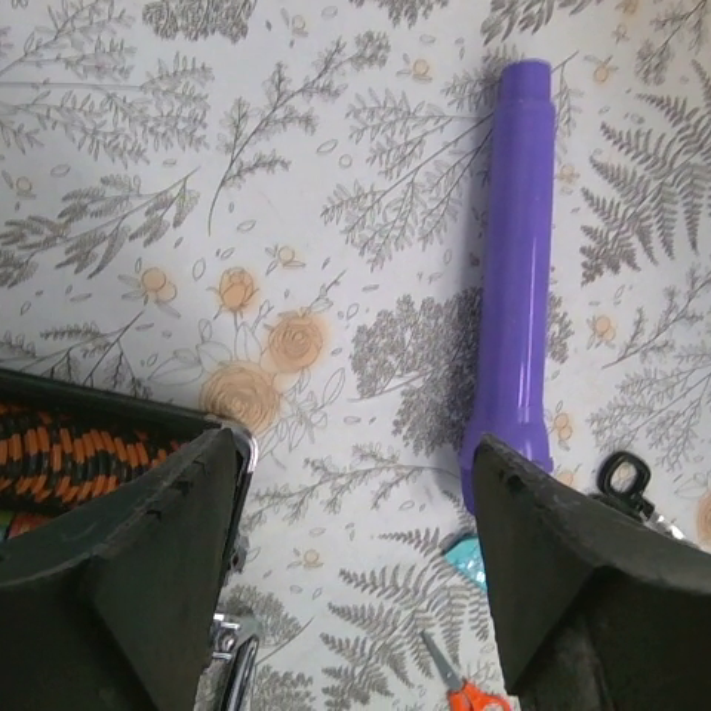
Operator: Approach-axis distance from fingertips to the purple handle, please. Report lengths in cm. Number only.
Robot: 19.8
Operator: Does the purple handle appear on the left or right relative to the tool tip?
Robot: right
